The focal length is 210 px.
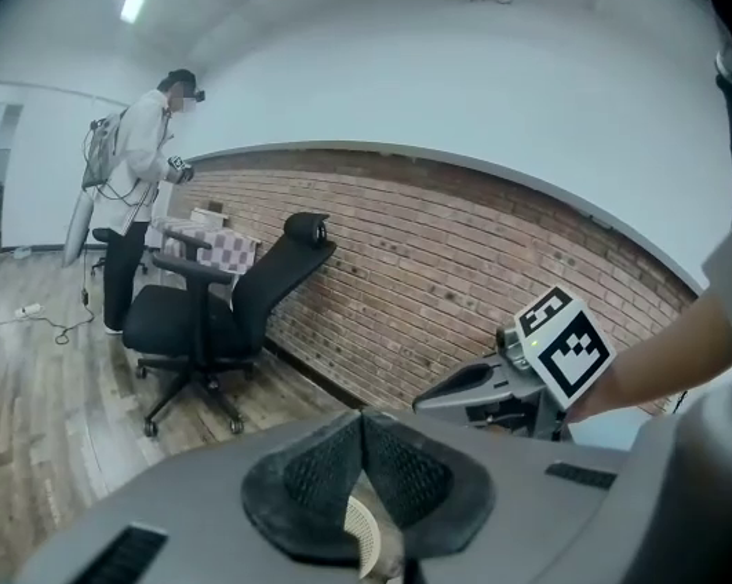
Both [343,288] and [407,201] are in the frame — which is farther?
[343,288]

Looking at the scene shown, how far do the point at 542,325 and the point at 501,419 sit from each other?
9.6cm

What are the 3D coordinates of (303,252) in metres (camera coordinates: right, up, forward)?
(-0.285, 0.185, 0.938)

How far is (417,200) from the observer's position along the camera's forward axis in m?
0.98

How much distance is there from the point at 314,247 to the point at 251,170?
4.006 feet

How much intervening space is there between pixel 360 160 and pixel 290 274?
2.513 ft

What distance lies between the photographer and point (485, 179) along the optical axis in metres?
0.84

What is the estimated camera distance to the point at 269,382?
1.12 metres

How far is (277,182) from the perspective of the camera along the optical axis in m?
1.35

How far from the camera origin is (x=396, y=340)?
1.04m

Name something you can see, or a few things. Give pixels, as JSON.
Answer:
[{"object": "bin", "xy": [366, 537]}]

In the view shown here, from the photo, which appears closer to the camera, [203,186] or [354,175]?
[354,175]

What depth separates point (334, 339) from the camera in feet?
3.93

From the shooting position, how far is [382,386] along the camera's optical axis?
1083 millimetres

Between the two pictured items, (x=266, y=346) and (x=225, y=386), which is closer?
(x=225, y=386)

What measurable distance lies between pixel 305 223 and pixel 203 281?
572mm

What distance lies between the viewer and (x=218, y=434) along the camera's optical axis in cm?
67.1

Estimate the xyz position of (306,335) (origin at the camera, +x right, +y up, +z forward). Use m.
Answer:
(-0.378, -0.276, 1.282)
